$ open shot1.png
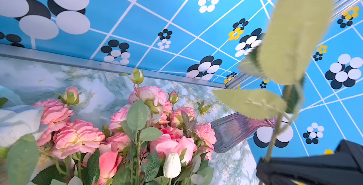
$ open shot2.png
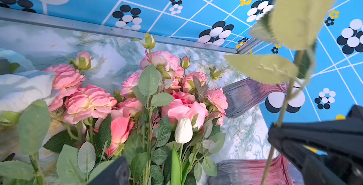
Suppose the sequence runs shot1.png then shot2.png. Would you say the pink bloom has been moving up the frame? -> yes
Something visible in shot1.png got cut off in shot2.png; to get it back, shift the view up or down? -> up
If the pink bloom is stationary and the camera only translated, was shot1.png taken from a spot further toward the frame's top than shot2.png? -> yes
